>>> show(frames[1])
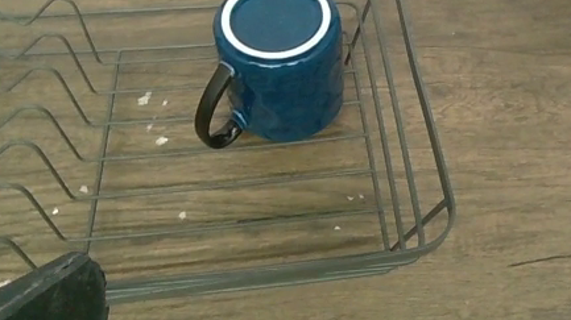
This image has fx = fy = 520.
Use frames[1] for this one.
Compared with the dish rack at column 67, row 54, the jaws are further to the right in the image.
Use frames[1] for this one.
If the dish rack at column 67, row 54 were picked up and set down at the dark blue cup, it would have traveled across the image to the right.
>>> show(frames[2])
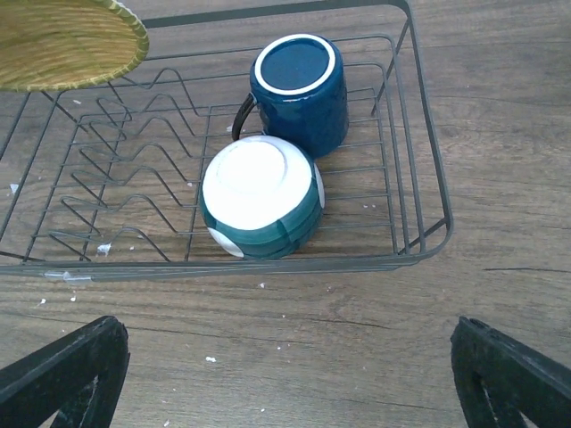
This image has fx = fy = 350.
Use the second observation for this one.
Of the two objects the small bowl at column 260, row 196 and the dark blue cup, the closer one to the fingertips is the small bowl.
